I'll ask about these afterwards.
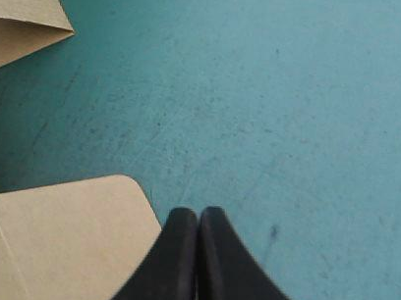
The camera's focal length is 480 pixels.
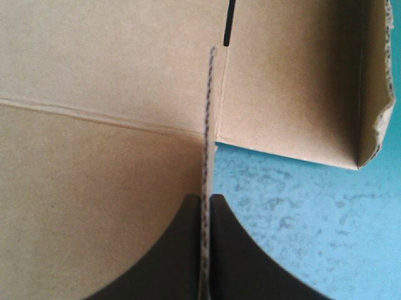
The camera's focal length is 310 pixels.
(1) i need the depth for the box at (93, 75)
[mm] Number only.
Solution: 198
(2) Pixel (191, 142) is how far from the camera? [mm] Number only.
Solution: 204
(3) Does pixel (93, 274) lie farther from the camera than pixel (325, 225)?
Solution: No.
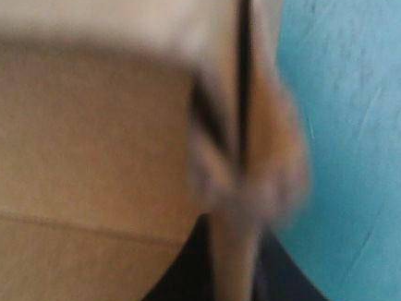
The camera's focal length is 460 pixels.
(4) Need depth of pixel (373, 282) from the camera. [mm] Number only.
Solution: 206
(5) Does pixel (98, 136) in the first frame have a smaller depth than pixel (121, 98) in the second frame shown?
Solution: No.
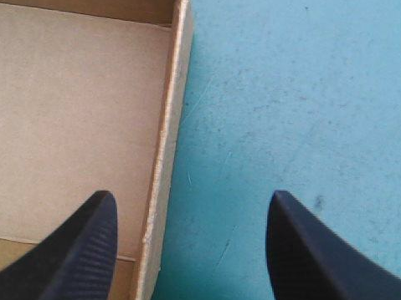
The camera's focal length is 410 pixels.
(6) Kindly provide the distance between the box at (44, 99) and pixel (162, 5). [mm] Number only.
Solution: 121
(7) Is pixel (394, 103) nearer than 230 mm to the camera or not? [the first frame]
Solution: No.
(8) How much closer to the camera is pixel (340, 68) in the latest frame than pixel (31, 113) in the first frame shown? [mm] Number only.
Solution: 71
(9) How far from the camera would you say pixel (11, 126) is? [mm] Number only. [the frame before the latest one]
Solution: 180
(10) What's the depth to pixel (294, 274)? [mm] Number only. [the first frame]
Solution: 368
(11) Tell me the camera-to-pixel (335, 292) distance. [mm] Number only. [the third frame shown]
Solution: 210
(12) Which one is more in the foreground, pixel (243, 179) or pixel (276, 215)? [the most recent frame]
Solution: pixel (276, 215)
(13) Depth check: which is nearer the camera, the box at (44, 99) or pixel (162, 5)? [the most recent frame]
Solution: pixel (162, 5)
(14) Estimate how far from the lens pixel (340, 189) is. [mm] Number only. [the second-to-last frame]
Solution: 206
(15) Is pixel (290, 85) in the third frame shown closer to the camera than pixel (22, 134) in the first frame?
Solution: Yes.
